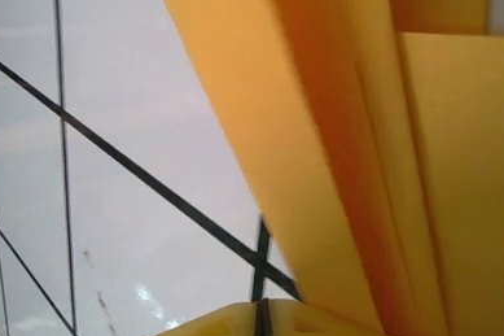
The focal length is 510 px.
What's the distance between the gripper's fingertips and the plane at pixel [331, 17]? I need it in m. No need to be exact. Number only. 0.06
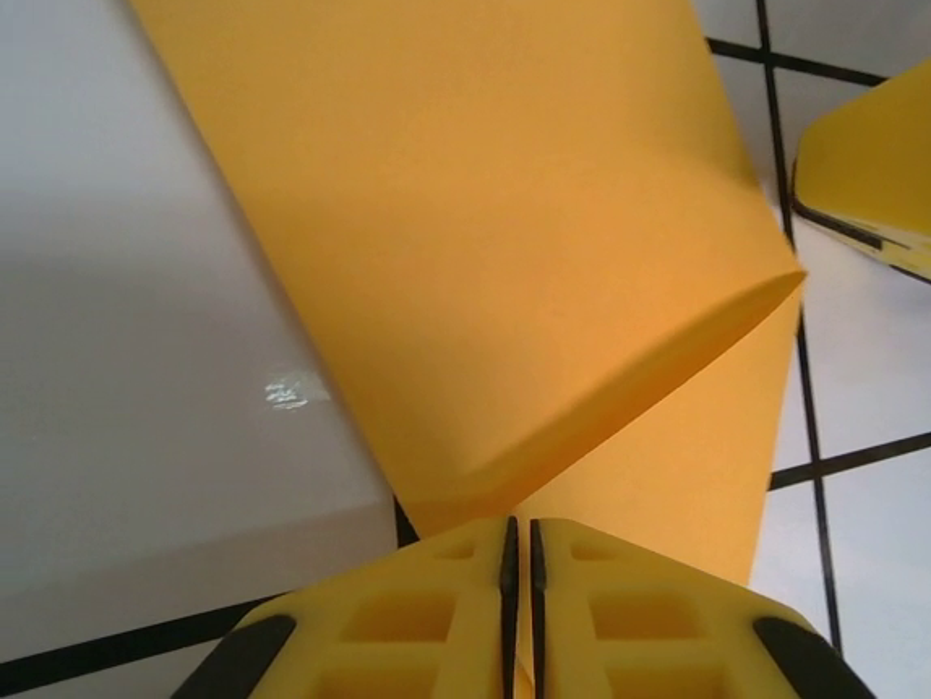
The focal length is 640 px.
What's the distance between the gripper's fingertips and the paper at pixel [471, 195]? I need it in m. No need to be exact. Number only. 0.06
